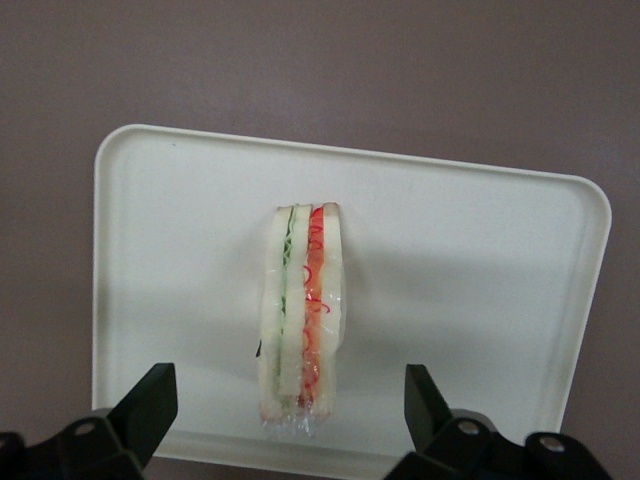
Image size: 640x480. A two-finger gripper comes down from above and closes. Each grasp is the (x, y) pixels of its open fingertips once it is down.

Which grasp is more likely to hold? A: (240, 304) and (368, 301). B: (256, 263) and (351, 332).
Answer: A

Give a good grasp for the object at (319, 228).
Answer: [[246, 308], [361, 303]]

